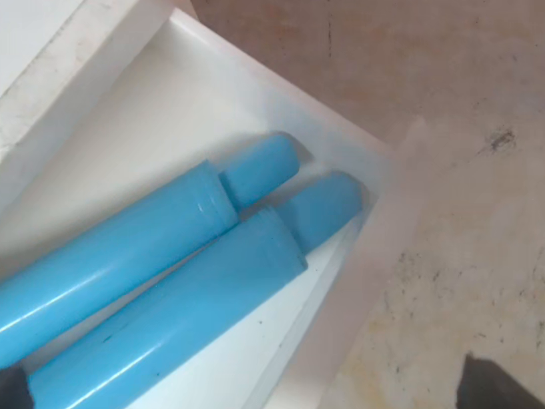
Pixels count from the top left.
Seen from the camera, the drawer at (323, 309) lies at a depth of 15.9 cm.
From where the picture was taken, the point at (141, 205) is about 20.0 cm away.
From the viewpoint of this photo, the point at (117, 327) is 19.3 cm away.
